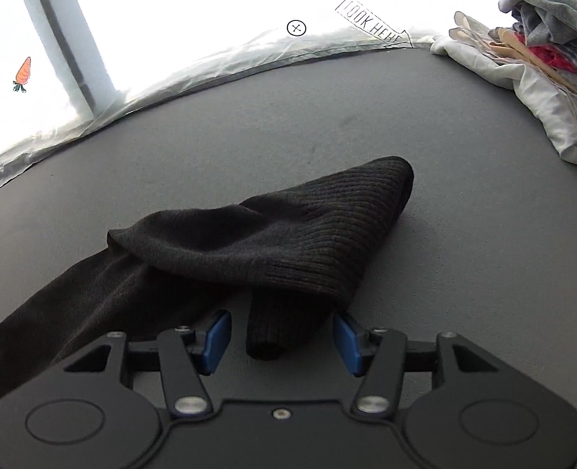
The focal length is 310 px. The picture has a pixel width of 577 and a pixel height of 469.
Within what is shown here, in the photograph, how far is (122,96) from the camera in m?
0.390

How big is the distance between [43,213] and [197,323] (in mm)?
292

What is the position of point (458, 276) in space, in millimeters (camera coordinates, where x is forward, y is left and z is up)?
(173, -106, -26)

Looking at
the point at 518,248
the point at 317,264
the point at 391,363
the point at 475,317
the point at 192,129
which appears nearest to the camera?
the point at 391,363

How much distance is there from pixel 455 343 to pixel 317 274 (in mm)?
64

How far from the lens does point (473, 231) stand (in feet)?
0.626

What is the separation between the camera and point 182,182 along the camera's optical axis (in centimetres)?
27.2

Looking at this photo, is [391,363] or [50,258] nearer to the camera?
[391,363]

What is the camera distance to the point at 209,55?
0.394 metres

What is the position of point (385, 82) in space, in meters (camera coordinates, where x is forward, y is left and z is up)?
(0.337, -0.120, 0.187)

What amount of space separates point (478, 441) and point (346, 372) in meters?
0.117

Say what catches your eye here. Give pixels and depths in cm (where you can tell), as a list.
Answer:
- black knit sweater [278, 233]
- crinkled plastic sheet [194, 66]: 39.4 cm
- ribbed cuff [273, 329]: 13.3 cm
- grey table [445, 137]: 25.7 cm

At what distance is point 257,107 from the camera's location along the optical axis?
0.337m

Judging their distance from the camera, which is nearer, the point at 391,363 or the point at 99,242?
the point at 391,363

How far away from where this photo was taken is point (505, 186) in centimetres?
21.1

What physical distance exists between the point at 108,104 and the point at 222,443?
49.4cm

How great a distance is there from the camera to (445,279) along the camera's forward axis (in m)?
0.174

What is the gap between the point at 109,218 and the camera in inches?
10.26
